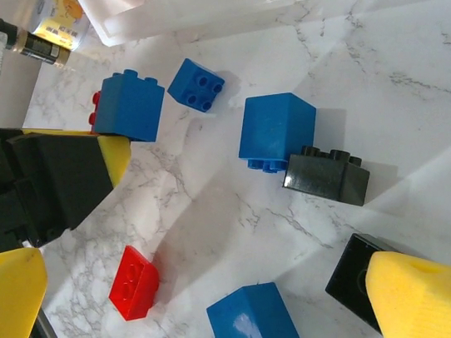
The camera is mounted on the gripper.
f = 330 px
Q: Viewing this photo on a small screen that starts at the top and scrolls down, which of the blue lego located at (280, 121) or the blue block located at (253, 312) comes into view last? Return JSON.
A: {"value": "the blue block"}
Q: If you convert top-origin pixel y to y-up coordinates using y' = height - y, which has the smaller y', the blue lego located at (280, 121) or the blue block located at (253, 312)? Return JSON.
A: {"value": "the blue block"}
